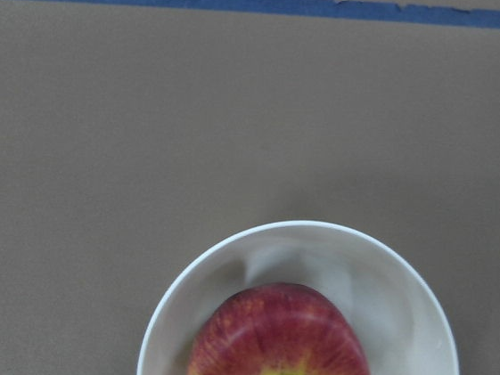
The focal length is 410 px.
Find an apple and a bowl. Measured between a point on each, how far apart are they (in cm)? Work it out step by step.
Apple: at (276, 338), depth ≈ 15.0 cm
Bowl: at (395, 314), depth ≈ 18.1 cm
Offset in the image plane ≈ 5.1 cm
Depth offset = 18.1 - 15.0 = 3.1 cm
Total distance = sqrt(offset in the image plane^2 + depth offset^2) = sqrt(5.1^2 + 3.1^2) = 6.0 cm
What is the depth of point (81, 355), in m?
0.196
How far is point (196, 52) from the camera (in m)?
0.205
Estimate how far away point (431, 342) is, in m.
0.171
